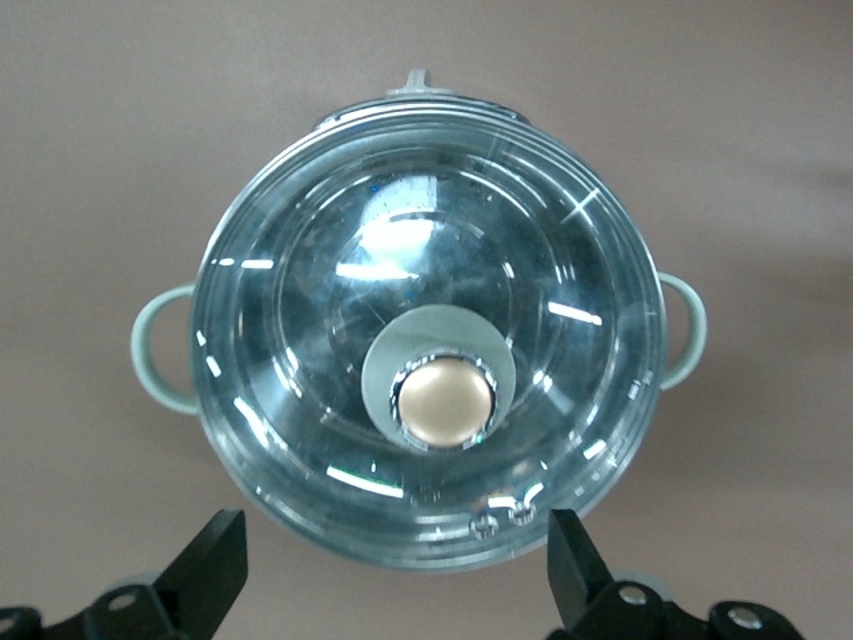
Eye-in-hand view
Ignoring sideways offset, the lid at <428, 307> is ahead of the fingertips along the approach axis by 7.2 cm.
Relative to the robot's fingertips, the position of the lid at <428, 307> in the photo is higher.
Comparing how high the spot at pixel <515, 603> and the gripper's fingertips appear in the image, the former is lower.
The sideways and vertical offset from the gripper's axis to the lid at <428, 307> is 0.9 cm right and 6.4 cm up.
